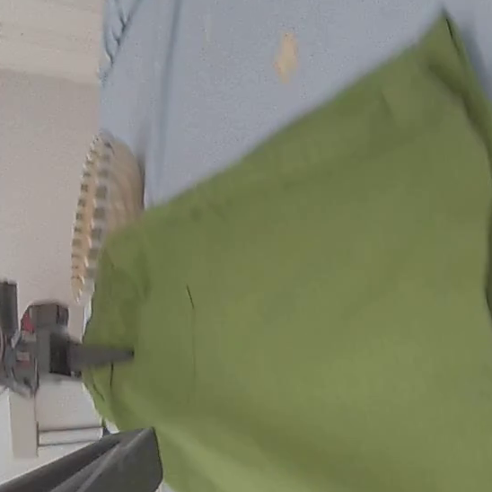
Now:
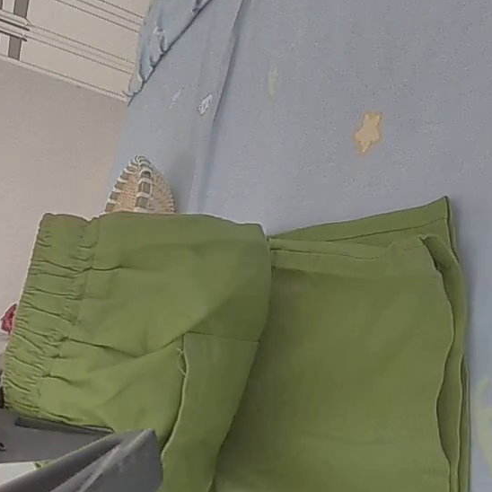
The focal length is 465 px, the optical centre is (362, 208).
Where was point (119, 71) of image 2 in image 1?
[89, 54]
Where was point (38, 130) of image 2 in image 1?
[26, 127]
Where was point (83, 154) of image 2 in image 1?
[75, 144]
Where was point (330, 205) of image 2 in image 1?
[259, 136]
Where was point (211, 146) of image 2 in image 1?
[163, 105]
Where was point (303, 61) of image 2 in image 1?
out of view
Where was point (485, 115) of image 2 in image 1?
[387, 2]
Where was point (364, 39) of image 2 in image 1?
out of view
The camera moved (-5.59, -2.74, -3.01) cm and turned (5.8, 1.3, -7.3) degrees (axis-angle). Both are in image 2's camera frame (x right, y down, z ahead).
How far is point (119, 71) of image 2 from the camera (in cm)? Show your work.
In image 1: (89, 54)
Lens distortion: too large to triangulate
Estimated depth ≈ 220.5 cm
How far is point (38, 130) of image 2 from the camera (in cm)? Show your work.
In image 1: (26, 127)
Lens distortion: too large to triangulate
Estimated depth ≈ 239.1 cm
